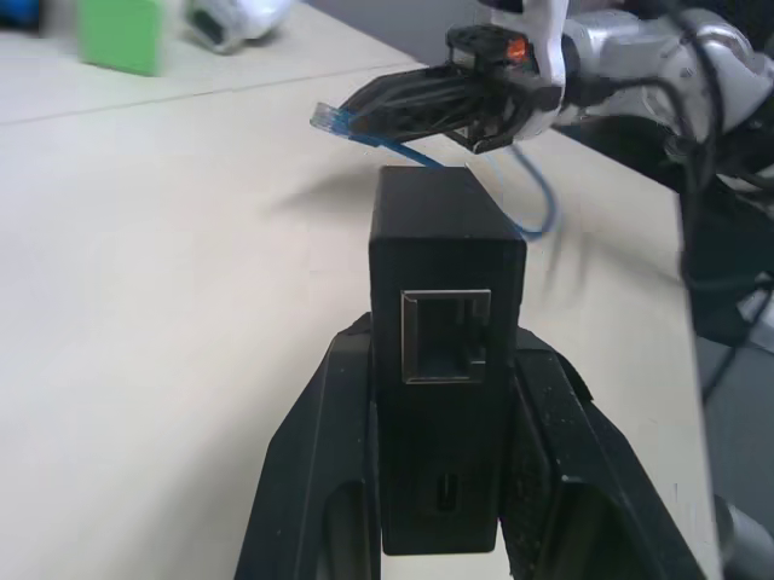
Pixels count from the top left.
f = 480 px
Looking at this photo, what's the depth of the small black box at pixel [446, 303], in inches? 3
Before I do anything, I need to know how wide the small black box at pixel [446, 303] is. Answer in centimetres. 2
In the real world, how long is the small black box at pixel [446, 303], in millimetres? 73
